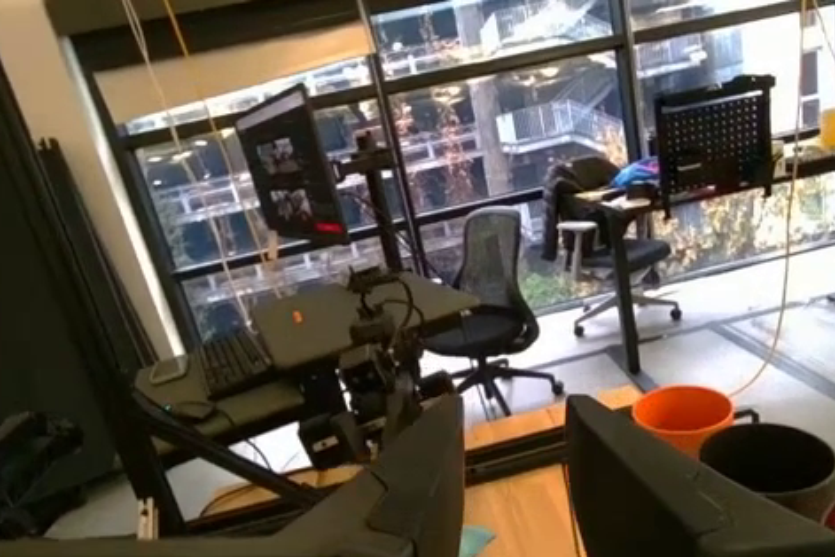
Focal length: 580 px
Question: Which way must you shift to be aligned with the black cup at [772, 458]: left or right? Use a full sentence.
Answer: The lateral correction needed for the black cup at [772, 458] is to the right.

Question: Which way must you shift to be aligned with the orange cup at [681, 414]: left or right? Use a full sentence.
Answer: The lateral correction needed for the orange cup at [681, 414] is to the right.

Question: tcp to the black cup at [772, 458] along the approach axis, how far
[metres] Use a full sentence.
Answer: In the pointing direction, the distance still to close between the jaws and the black cup at [772, 458] is 0.222 metres.

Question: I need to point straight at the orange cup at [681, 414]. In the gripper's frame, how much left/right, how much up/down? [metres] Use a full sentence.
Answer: Aligning the claw with the orange cup at [681, 414] in gripper coordinates takes 0.176 metres right and 0.196 metres down.

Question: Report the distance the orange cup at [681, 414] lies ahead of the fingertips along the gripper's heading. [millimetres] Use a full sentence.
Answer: Projected onto the approach axis, the distance from the fingertips to the orange cup at [681, 414] comes to 345 millimetres.

